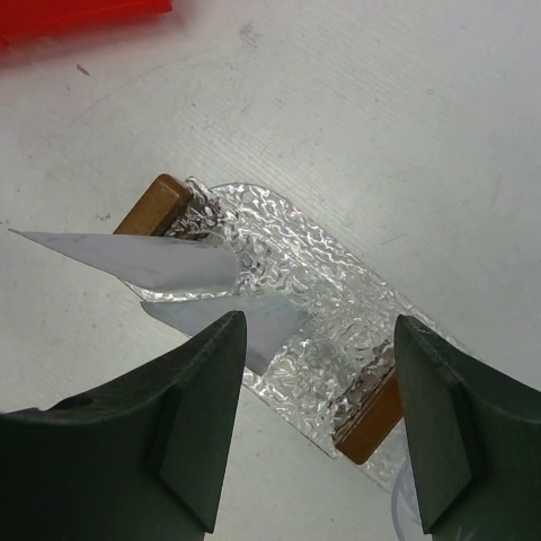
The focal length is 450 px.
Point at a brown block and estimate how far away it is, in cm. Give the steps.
Pixel: (165, 200)
Opposite edges: (138, 201), (169, 226)
Span in the image = sqrt((169 - 138)^2 + (226 - 201)^2) = 40 px
Physical span ≈ 2.1 cm
Distance from the camera = focal length * physical span / span in the image = 450 * 2.1 / 40 = 23.6 cm
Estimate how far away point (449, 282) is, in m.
0.32
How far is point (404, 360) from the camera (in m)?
0.14
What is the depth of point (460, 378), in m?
0.09
